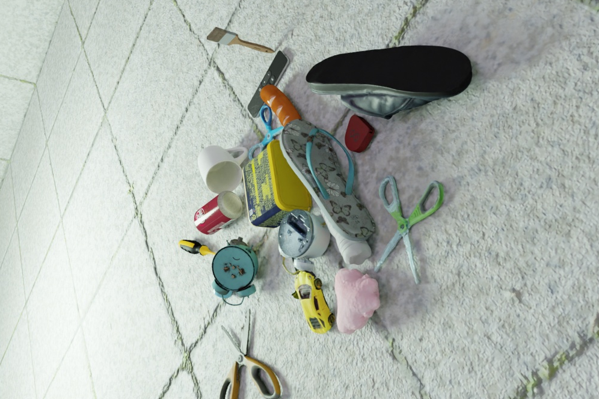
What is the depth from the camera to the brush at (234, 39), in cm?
111.0
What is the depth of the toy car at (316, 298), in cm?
90.4
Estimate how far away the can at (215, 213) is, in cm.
116.9
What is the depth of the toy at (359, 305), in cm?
83.1
